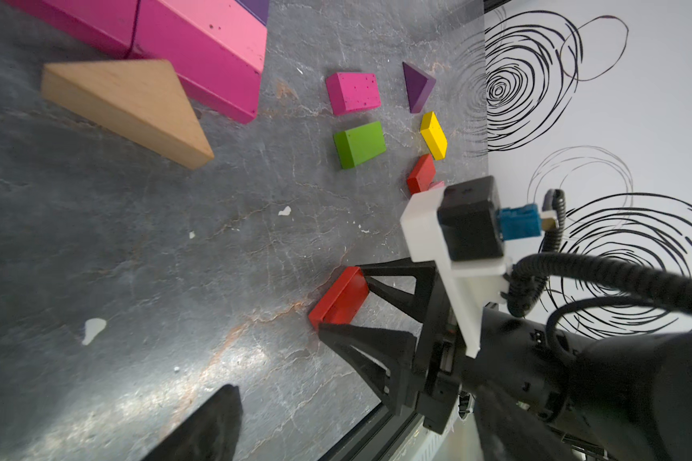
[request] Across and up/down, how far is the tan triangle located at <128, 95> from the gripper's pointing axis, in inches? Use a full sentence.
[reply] To line the gripper up with the tan triangle located at <128, 95> in its own frame, it should move 3.5 inches to the left and 3.5 inches up.
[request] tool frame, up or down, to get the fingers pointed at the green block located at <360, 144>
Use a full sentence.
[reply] In the end effector's frame, the vertical direction toward the green block located at <360, 144> is up.
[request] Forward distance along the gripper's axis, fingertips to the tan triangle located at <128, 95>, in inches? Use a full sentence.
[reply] Measured along the approach axis, the fingertips are short of the tan triangle located at <128, 95> by 2.2 inches.
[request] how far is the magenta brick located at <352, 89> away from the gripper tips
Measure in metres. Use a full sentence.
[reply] The gap from the gripper tips to the magenta brick located at <352, 89> is around 0.224 metres.
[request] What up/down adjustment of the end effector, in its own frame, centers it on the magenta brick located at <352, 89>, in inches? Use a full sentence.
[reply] The TCP, moving up or down in the gripper frame to center on the magenta brick located at <352, 89>, needs to go 3.7 inches up.
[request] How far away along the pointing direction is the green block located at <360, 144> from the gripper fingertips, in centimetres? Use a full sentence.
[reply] Depth-wise, along the approach, the green block located at <360, 144> lies in front of the fingers by 19.2 centimetres.
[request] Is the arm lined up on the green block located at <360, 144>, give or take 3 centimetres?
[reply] no
